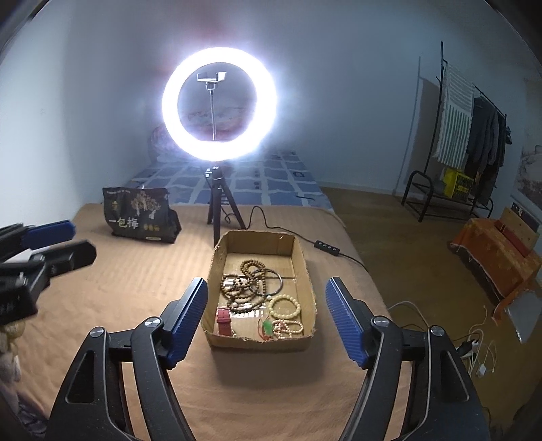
The photo places pixel (261, 295) at a depth of 39 cm.
The range from the camera to pixel (100, 190) is 70 cm.
Along the camera's viewing axis, pixel (176, 344) is 7 cm out.
As the crow flies, pixel (100, 190) to pixel (247, 380) is 93 cm.
From the look of it, pixel (354, 129) is 158 cm from the camera.
In this photo, of pixel (146, 201) and pixel (247, 380), the one closer to the camera is pixel (247, 380).
From where the picture was taken, pixel (100, 218) is about 57 cm away.
